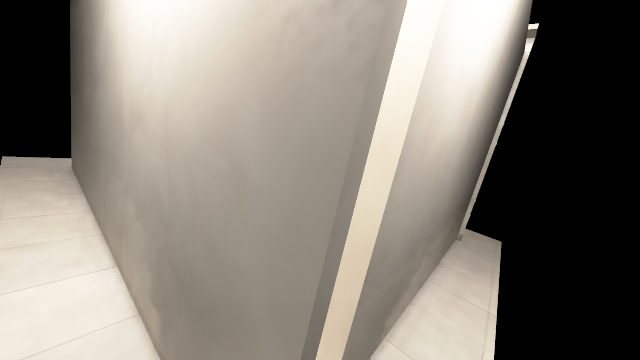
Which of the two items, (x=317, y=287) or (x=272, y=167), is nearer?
(x=317, y=287)

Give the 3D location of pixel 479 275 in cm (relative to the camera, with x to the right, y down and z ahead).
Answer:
(156.8, 93.9, 228.3)

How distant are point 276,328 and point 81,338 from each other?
1.080 m

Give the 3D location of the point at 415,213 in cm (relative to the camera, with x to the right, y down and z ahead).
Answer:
(41.3, 14.5, 100.4)

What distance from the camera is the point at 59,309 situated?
3.500ft

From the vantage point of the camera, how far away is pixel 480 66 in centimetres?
112.7

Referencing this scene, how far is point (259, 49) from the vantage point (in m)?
0.494

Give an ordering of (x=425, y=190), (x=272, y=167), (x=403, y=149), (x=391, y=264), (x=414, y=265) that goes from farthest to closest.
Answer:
1. (x=414, y=265)
2. (x=425, y=190)
3. (x=391, y=264)
4. (x=403, y=149)
5. (x=272, y=167)

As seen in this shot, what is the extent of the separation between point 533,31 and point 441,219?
2.561 m

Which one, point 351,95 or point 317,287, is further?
point 317,287

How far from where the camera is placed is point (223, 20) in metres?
0.579

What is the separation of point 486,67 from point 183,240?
5.384 feet

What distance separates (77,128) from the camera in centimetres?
232.7

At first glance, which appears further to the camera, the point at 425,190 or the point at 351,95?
the point at 425,190

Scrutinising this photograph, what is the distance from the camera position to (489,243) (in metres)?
3.308

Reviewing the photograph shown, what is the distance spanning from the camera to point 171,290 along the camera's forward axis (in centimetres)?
85.5

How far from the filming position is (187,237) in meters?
0.753

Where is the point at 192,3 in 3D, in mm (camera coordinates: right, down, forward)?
(-374, -517, 681)

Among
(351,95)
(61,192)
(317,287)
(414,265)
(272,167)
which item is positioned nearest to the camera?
(351,95)

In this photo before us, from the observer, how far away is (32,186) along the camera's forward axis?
211.5 cm

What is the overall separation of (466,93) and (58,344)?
202.2cm

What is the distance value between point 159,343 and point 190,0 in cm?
126.7

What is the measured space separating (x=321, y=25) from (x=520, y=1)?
185.4cm
